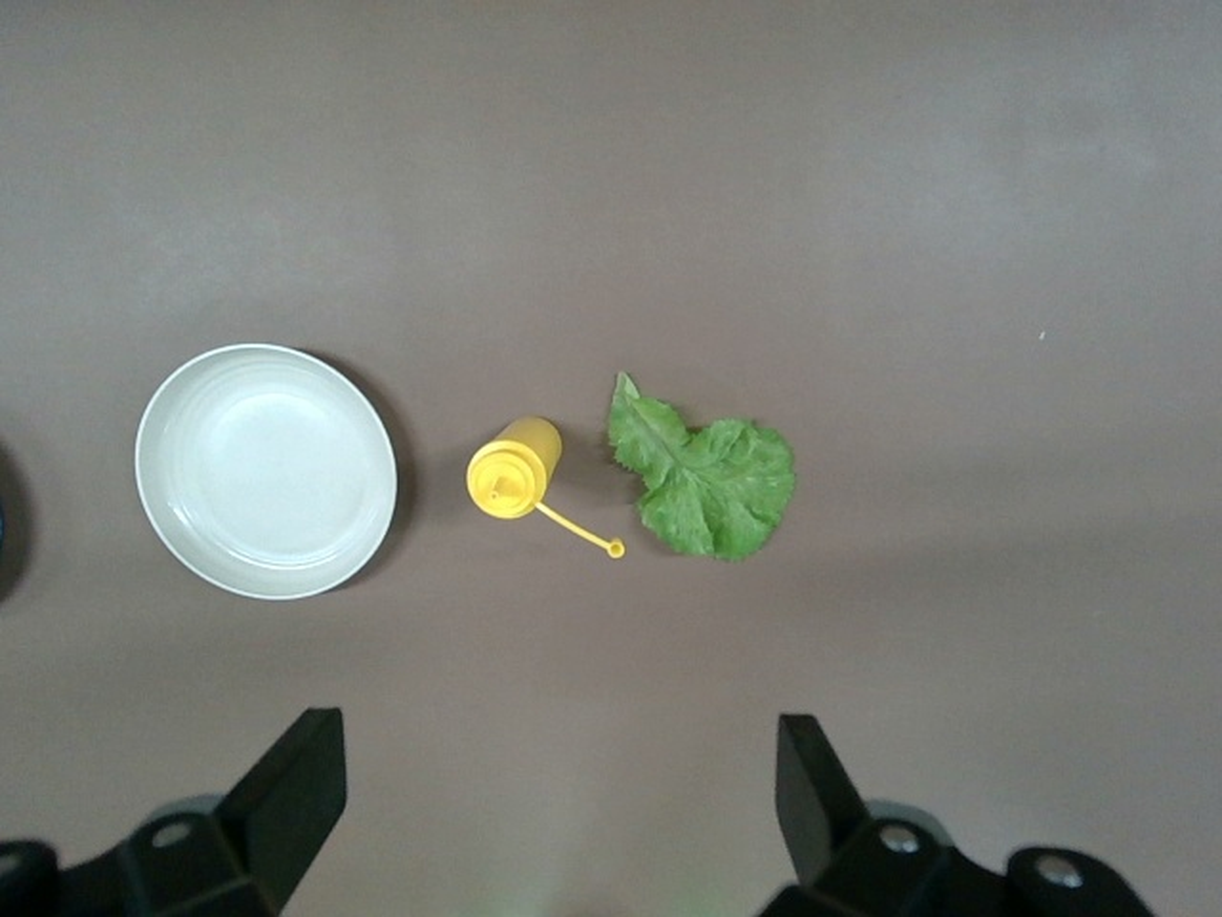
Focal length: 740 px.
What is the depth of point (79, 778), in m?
0.633
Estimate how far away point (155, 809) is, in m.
0.638
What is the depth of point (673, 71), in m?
0.523
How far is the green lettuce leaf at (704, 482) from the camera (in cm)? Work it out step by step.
Physical span ≈ 14.5 cm
Opposite edges: (611, 447), (784, 513)
Apparent span = √((784 − 611)² + (513 − 447)²) = 185 px
Depth = focal length × physical span / apparent span = 740 × 14.5 / 185 = 58.0 cm
